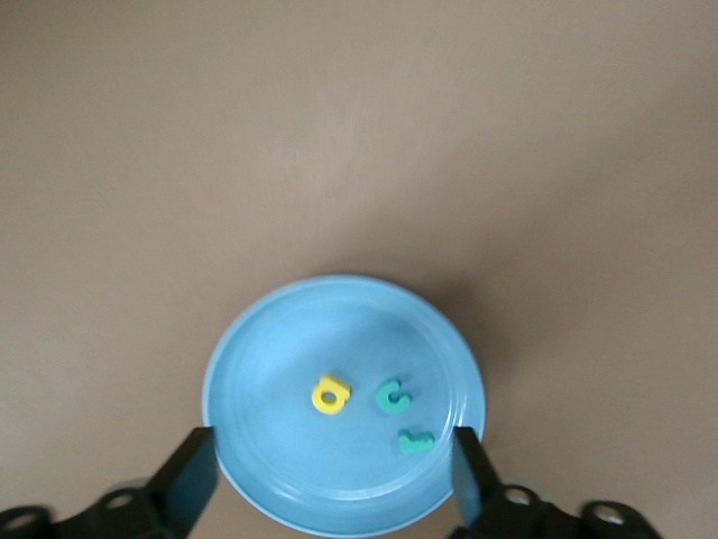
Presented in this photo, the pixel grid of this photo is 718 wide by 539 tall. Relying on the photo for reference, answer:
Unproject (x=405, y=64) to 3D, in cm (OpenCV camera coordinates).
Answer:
(2.9, -13.9, 28.7)

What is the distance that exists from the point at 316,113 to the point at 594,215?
204 millimetres

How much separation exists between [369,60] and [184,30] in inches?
4.92

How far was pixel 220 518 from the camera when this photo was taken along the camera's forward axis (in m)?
0.348

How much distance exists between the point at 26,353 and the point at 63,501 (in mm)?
126

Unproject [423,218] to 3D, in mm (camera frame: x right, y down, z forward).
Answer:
(43, -39, 304)

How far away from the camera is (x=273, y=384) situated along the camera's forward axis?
0.319 m

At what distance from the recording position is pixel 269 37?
0.940 feet

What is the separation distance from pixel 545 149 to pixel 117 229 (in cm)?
30.6

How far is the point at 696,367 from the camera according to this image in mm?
317

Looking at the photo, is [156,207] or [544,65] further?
[156,207]

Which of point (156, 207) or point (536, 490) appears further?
point (536, 490)

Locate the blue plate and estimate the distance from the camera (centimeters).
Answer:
[265,432], 32.4 centimeters

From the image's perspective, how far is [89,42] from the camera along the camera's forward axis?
290 mm

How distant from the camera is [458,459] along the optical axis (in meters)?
0.140

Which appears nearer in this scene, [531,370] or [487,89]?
[487,89]

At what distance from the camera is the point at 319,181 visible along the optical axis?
302 mm

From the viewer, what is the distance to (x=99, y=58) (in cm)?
29.1
